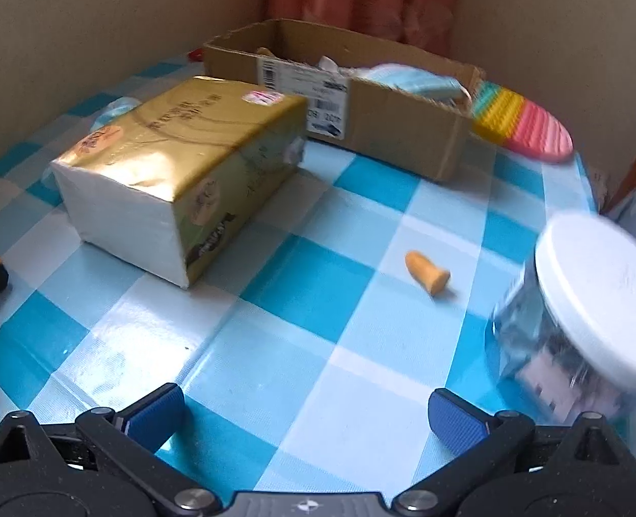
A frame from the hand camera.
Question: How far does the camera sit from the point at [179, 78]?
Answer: 40.5 cm

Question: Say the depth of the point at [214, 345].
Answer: 17.0 cm

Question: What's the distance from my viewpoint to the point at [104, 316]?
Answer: 17.3 cm

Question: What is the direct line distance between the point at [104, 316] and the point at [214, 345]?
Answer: 6.4 cm

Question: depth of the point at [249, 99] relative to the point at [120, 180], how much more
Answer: 6.3 cm

